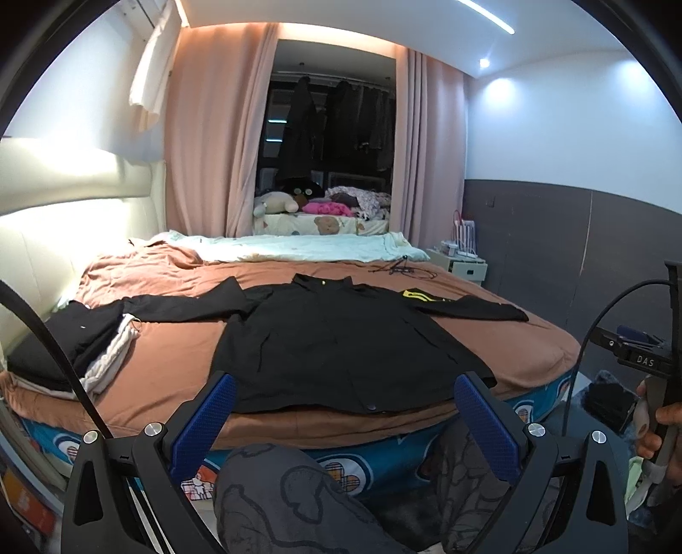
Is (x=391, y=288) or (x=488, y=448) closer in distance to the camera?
(x=488, y=448)

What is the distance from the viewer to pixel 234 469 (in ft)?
0.70

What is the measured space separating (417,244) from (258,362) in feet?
6.00

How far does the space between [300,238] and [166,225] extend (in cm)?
103.2

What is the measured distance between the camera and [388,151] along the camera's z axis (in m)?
2.13

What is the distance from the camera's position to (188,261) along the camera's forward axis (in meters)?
1.07

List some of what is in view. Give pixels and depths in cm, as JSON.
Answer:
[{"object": "brown bedspread", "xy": [179, 341], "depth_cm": 51.1}, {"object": "pale blanket", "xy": [298, 249], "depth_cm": 142.0}, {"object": "large black long-sleeved shirt", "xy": [341, 341], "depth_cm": 56.1}]

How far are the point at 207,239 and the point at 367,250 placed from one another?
41.92 inches

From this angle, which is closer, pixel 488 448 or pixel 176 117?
pixel 488 448

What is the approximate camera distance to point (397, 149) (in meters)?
1.79

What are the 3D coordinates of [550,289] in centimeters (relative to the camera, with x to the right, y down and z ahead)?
(142.7, -3.1, 134.9)

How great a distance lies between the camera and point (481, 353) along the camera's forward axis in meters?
0.56

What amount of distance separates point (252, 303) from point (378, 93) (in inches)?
92.54

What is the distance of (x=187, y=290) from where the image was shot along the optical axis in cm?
84.2

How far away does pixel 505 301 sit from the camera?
91.5cm

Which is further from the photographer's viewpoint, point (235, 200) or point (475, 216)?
point (475, 216)

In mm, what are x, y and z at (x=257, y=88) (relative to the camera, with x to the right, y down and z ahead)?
(-596, -1477, 1370)

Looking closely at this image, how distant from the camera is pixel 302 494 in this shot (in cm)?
18.9
